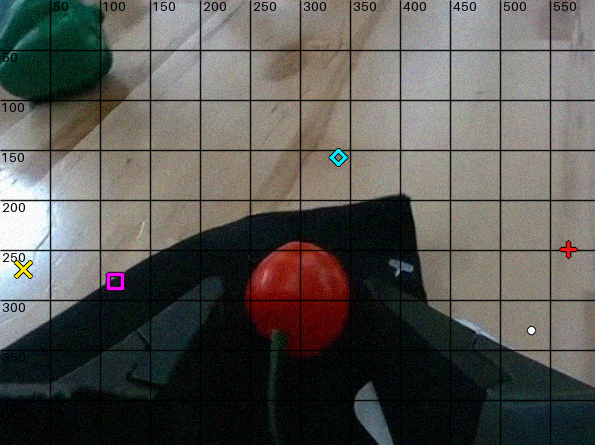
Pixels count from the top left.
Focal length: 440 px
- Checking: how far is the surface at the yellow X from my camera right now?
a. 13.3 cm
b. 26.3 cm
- a
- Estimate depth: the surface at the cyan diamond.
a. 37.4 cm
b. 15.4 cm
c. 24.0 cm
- b
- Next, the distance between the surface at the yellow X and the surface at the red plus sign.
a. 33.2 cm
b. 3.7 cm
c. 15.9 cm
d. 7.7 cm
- c
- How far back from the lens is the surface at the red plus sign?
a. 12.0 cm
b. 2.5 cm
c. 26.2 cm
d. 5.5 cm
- a
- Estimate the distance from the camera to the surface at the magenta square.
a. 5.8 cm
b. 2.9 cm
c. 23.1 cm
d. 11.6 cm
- d
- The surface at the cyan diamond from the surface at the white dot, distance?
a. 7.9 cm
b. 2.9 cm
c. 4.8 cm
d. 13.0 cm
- a
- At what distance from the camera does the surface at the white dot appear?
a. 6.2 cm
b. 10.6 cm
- b
